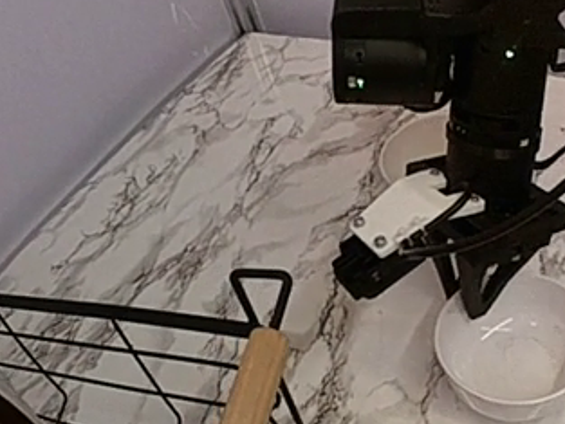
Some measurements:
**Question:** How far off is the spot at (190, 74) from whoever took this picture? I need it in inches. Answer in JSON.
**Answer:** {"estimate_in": 33.8}

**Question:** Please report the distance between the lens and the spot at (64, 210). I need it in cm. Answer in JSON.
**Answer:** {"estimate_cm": 71.0}

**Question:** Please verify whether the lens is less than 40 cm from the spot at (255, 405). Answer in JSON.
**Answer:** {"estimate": true}

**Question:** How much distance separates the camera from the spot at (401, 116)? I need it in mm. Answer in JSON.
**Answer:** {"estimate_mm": 658}

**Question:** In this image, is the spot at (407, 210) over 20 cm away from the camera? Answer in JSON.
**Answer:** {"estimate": true}

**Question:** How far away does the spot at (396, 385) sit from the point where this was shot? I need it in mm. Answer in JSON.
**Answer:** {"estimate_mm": 432}

